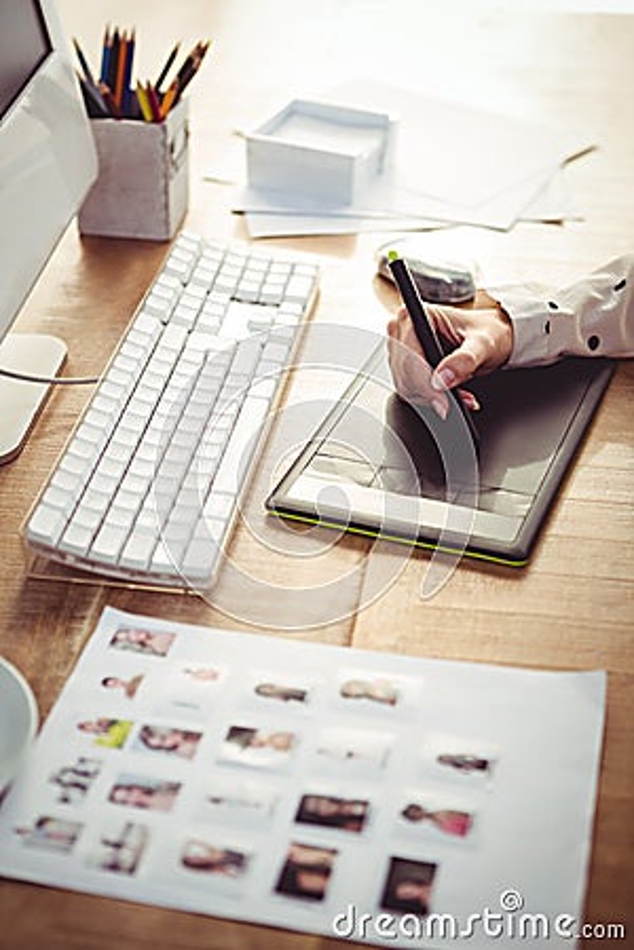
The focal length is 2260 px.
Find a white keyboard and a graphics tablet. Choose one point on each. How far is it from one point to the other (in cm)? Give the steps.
White keyboard: at (176, 419), depth ≈ 177.6 cm
Graphics tablet: at (444, 463), depth ≈ 175.0 cm
Offset in the image plane ≈ 21.2 cm
Depth offset = 177.6 − 175.0 = 2.6 cm
Distance = √(offset in the image plane² + depth offset²) = √(21.2² + 2.6²) = 21.4 cm
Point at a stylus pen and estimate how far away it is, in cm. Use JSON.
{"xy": [425, 330], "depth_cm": 182.4}
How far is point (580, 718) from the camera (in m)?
1.531
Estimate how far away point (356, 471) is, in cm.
174.1
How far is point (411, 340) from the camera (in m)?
1.855
